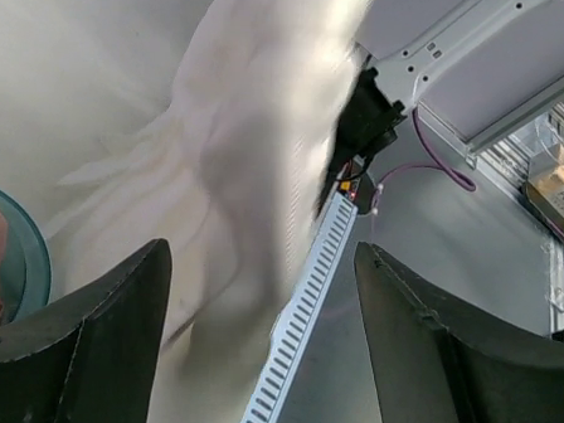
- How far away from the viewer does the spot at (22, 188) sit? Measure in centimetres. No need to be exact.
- Estimated at 43 cm.
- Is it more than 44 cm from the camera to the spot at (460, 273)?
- yes
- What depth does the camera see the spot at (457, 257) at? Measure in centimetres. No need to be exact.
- It's about 73 cm away.
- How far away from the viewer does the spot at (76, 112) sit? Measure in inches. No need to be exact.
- Roughly 20 in from the viewpoint.
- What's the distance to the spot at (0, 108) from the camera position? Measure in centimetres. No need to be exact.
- Estimated at 45 cm.
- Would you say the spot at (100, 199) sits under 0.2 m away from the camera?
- no
